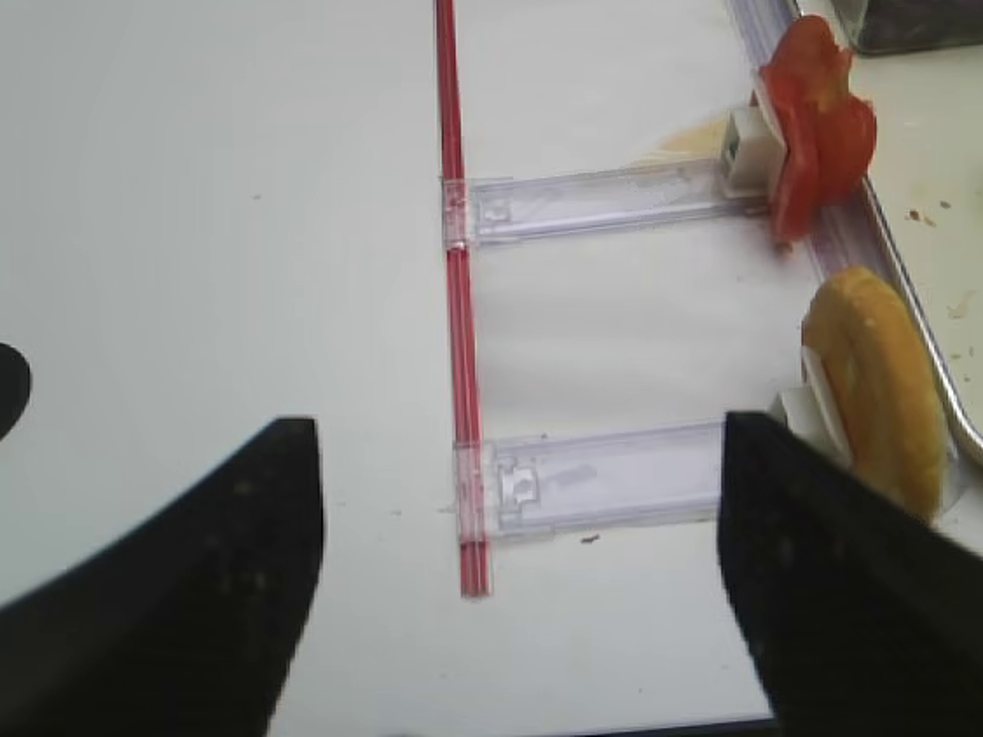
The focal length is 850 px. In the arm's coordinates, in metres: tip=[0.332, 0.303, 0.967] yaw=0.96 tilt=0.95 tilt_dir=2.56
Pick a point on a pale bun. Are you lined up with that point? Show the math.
Pale bun: pixel (879, 388)
Spot straight below the gripper: (537, 689)
Gap right in the image ≈ 0.106 m
Gap up in the image ≈ 0.070 m
Image right, in the arm's axes = (cos(yaw), sin(yaw)) = (cos(0.96), sin(0.96)) = (0.574, 0.819)
Image up, in the arm's axes = (-sin(yaw), cos(yaw)) = (-0.819, 0.574)
Move = gap right · image right + gap up · image up = 0.106 · (0.574, 0.819) + 0.070 · (-0.819, 0.574) = (0.004, 0.127) m
Goal = tip + move = (0.332, 0.303) + (0.004, 0.127) = (0.336, 0.430) m
Length of the move = √(0.004² + 0.127²) = 0.127 m
Lined up (within 0.02 m)? 0.127 ≥ 0.02, so no
